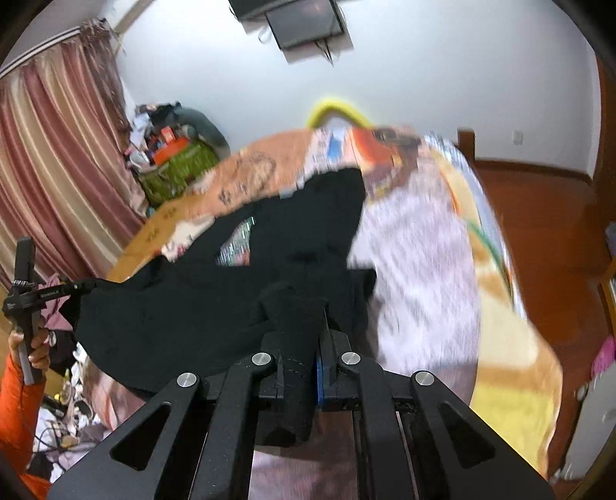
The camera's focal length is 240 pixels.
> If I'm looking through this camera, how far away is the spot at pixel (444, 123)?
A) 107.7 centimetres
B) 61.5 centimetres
A
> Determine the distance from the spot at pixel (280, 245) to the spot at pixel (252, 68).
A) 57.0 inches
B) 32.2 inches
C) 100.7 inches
A
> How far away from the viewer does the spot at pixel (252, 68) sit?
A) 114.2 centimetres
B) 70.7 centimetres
A
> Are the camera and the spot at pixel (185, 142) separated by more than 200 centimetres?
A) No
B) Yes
A
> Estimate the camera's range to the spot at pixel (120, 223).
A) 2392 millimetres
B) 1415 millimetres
B
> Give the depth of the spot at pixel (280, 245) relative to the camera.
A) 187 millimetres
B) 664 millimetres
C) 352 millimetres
C
